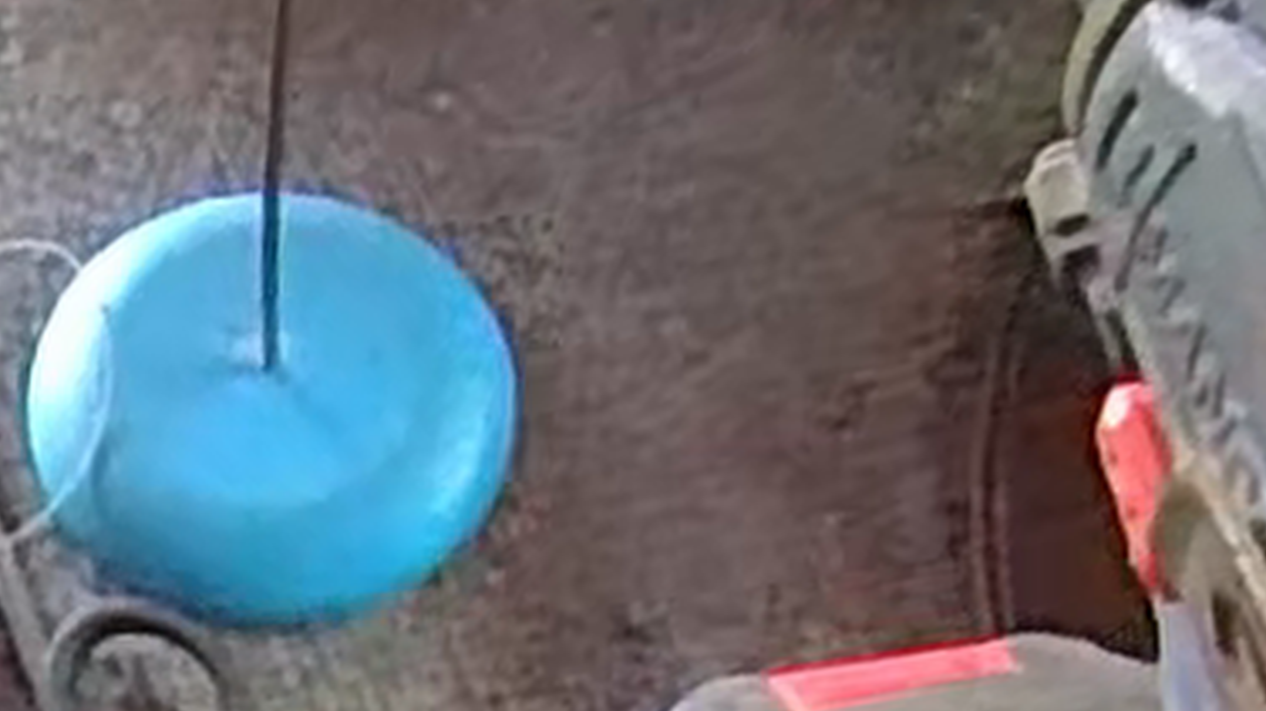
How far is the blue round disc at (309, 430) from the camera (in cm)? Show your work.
Edges: (24, 411), (520, 411)
Real size ≈ 8.9 cm
Apparent size = 520 - 24 = 496 px
Focal length ≈ 2560 px
Depth = focal length × real size / apparent size = 2560 × 8.9 / 496 = 45.9 cm
